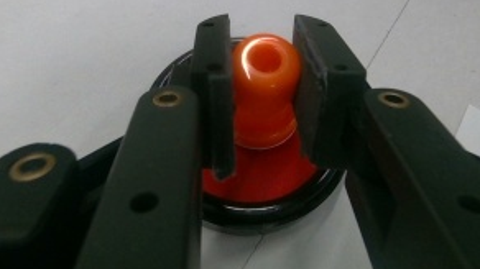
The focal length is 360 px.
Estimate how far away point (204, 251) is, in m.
0.104
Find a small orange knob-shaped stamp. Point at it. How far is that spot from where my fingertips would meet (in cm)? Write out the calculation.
Where the fingertips would meet: at (252, 66), depth ≈ 10.8 cm
Small orange knob-shaped stamp: at (263, 54), depth ≈ 9.5 cm
Ahead = object depth − fingertip depth = 9.5 − 10.8 = -1.3 cm
Right of the fingertips ≈ 0.2 cm
Down from the fingertips ≈ -0.3 cm
Total distance = √(ahead² + right² + down²) = √((-1.3)² + 0.2² + (-0.3)²) = 1.3 cm
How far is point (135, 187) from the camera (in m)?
0.051
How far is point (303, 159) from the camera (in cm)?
10.1
